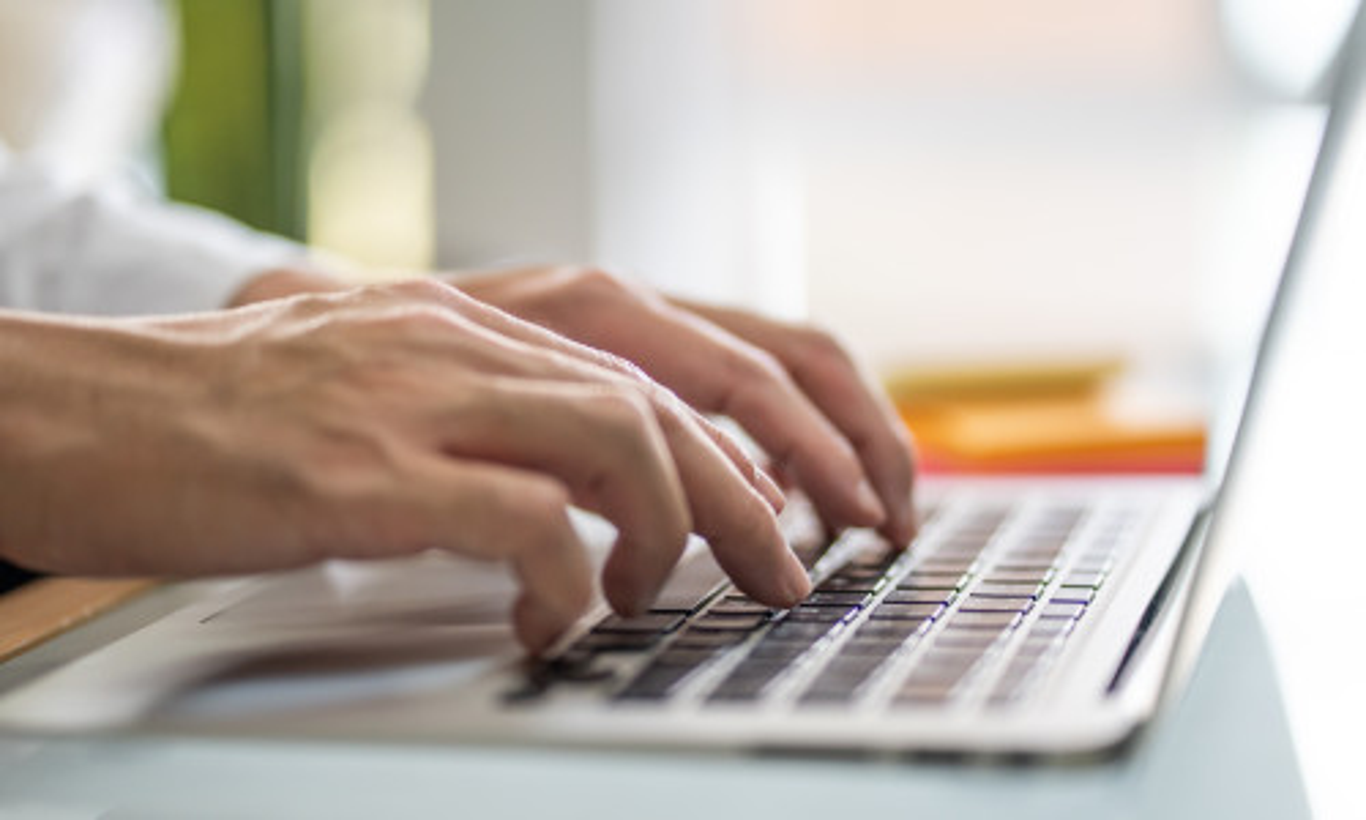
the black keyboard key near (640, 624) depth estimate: 63.0 centimeters
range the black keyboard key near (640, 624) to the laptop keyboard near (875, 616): 5.6 centimeters
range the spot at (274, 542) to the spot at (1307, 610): 23.4 centimeters
